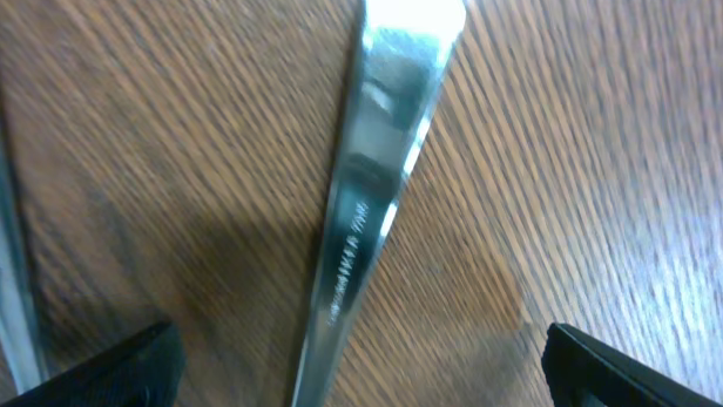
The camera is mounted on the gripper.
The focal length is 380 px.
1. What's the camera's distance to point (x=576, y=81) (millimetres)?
The depth is 80 millimetres.
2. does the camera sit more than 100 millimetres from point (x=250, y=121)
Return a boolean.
false
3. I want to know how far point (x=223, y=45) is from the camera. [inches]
It's about 2.9 inches away.
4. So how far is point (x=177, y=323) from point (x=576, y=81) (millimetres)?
approx 108 millimetres
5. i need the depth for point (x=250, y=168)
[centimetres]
Its depth is about 8.2 centimetres.
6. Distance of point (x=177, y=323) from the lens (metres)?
Maybe 0.094 metres.
